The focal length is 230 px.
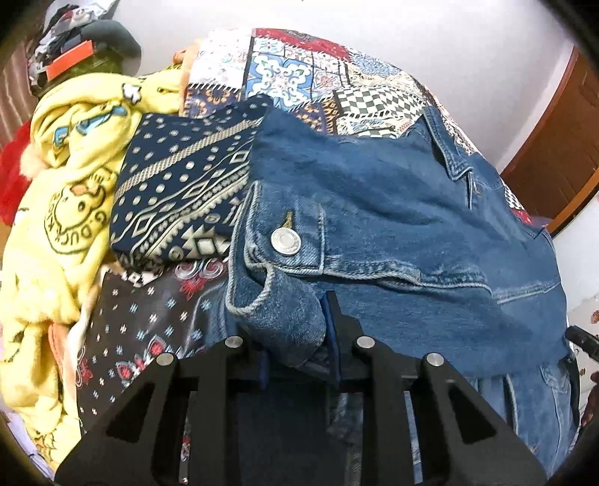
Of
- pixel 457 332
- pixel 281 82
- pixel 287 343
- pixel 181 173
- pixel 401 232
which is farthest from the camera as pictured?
pixel 281 82

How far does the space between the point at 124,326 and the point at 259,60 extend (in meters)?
0.454

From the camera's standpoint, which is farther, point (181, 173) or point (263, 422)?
point (181, 173)

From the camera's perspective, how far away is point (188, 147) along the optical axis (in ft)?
0.724

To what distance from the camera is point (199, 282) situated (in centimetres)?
15.8

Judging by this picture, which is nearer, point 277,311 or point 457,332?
point 277,311

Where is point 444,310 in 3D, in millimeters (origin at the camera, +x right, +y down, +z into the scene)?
(101, 49, 134)

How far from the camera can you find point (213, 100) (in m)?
0.313

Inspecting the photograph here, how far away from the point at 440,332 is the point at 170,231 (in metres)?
0.210

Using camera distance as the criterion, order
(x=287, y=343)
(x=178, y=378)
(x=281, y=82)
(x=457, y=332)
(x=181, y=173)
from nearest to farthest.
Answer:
(x=178, y=378) → (x=287, y=343) → (x=457, y=332) → (x=181, y=173) → (x=281, y=82)

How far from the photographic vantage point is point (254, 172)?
0.502 feet

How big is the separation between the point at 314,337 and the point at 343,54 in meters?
0.618

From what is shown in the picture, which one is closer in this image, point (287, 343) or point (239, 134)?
point (287, 343)

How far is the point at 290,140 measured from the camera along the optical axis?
6.67 inches

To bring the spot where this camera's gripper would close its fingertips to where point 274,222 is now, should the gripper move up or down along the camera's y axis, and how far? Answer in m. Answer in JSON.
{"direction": "up", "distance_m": 0.046}

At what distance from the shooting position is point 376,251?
0.147 m

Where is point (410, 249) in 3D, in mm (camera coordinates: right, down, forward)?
(81, 6, 156)

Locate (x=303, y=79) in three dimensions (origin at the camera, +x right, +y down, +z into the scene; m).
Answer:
(0.005, -0.319, 0.371)

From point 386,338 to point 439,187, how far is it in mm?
168

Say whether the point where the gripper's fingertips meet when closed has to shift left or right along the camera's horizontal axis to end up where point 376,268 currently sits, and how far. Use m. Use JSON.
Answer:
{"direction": "right", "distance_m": 0.048}

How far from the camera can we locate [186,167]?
0.205 meters

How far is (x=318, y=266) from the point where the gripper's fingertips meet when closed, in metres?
0.023

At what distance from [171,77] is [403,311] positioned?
1.512 ft

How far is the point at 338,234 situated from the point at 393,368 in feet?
0.315

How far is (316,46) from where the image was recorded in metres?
0.407

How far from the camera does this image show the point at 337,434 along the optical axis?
94 millimetres

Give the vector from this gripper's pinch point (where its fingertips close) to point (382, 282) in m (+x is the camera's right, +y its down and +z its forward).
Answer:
(0.052, -0.009, 0.007)
